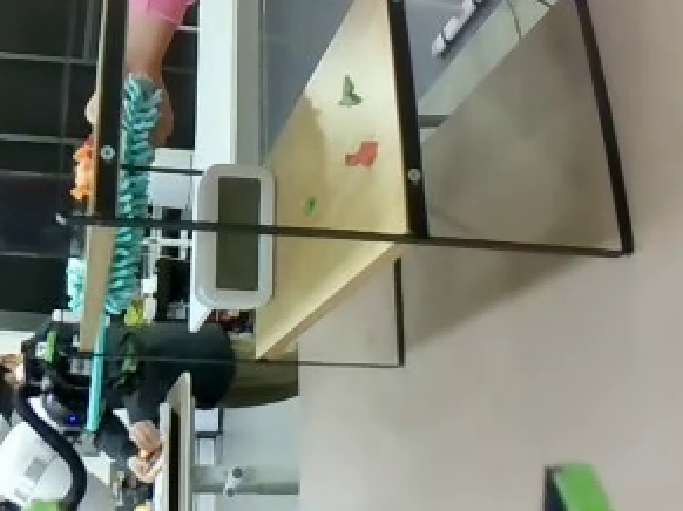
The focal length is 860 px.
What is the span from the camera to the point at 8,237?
2.387 feet

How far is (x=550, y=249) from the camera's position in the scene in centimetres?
58.2

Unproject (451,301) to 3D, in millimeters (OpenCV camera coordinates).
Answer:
(111, 45, 847)

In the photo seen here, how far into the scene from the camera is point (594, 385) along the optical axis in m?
0.59

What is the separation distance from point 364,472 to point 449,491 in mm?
269

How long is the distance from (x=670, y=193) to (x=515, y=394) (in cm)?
24.6

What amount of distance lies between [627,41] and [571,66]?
73 millimetres

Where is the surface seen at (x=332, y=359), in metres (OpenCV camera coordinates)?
(-0.012, 0.153, 1.250)

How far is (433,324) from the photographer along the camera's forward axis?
0.89 m

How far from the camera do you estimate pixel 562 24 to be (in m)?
0.66

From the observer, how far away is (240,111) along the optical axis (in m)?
2.45

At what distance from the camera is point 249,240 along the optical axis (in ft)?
2.52

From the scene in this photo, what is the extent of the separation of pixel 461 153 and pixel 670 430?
1.355 feet

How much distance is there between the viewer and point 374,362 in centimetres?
106.5

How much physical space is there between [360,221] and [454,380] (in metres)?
0.31

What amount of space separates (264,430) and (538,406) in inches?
108.45

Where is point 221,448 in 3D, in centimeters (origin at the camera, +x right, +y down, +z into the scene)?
(-45.6, 75.9, 326.7)

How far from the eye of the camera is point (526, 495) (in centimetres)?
65.8
